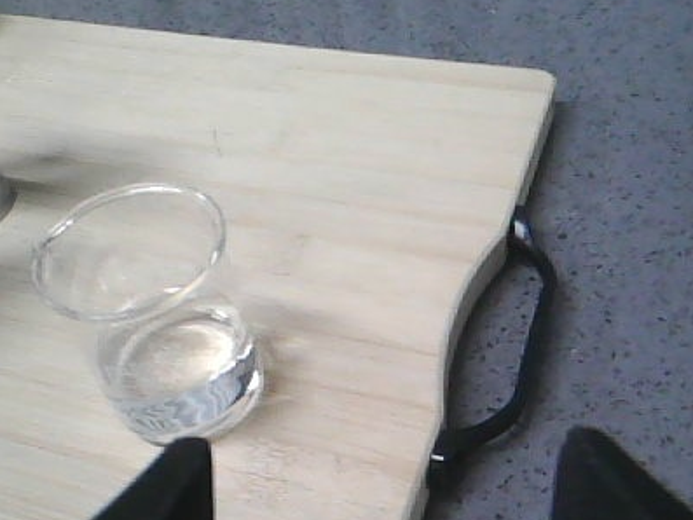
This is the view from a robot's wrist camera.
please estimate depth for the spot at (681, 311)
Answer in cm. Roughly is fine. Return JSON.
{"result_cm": 28}
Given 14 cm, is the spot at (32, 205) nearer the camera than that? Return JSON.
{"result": false}
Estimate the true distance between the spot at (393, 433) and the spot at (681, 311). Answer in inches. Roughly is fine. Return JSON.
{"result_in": 4}
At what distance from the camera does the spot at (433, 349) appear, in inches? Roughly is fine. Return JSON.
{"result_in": 10}
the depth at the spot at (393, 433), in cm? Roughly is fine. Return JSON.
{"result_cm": 24}
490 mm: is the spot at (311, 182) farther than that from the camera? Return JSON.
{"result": false}
